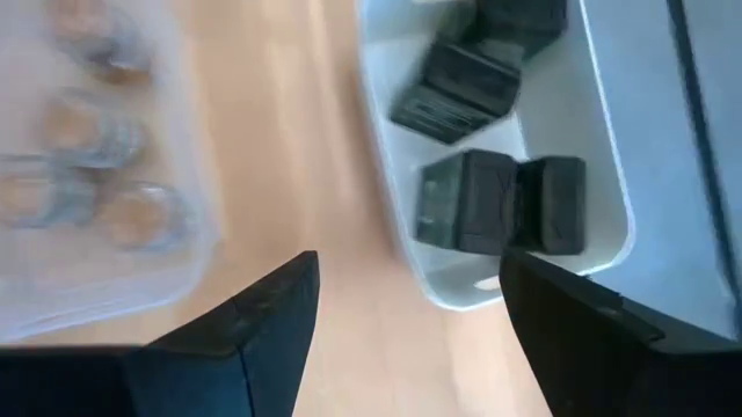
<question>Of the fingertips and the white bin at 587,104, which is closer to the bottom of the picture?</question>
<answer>the fingertips</answer>
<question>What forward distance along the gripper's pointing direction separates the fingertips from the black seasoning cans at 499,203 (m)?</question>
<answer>0.105</answer>
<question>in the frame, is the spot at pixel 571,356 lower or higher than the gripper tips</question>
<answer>lower</answer>
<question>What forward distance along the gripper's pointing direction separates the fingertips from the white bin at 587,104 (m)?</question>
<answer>0.145</answer>
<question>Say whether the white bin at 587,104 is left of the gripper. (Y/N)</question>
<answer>N</answer>
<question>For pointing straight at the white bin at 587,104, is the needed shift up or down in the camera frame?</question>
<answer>up</answer>
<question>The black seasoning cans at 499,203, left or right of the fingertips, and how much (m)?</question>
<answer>0.062 right</answer>
